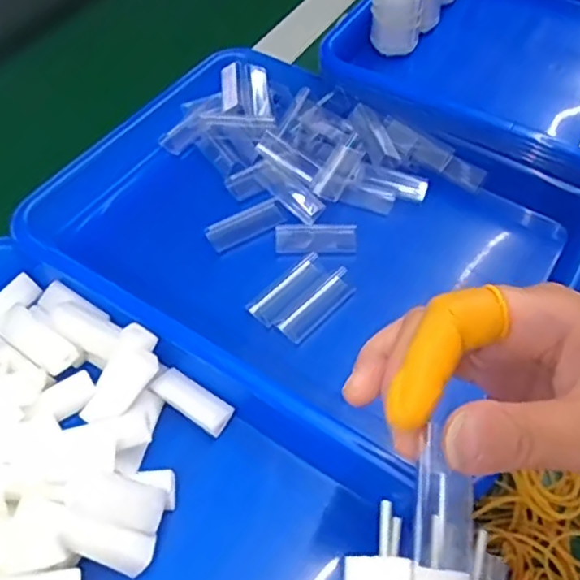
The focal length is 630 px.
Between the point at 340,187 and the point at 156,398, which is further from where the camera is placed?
the point at 340,187

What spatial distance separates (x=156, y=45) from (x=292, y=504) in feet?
4.50

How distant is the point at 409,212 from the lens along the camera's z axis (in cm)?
45.2

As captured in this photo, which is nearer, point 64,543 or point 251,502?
point 64,543

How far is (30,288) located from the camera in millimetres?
405

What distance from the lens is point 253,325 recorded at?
39.1cm

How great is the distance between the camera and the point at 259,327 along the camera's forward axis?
390 millimetres

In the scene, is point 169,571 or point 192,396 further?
point 192,396

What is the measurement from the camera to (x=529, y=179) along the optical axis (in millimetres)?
440

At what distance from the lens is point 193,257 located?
428mm

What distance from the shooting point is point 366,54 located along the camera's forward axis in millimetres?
534

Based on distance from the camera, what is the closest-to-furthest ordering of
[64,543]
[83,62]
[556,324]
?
[556,324]
[64,543]
[83,62]

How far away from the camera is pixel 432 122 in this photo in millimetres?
451

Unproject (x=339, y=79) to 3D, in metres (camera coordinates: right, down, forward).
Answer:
(0.039, -0.166, 0.487)

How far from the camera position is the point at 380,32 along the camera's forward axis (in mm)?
508

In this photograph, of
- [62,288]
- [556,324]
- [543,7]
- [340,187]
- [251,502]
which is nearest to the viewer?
[556,324]

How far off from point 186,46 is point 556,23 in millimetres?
1050

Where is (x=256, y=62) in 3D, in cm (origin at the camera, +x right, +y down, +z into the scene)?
(-2.7, -18.4, 50.2)

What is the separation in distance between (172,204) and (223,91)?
9.9 cm

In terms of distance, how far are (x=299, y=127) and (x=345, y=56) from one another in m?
0.13

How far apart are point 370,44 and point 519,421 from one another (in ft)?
1.36

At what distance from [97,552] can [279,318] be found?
0.526 feet

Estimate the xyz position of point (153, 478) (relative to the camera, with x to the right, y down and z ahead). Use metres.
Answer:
(-0.068, 0.094, 0.327)
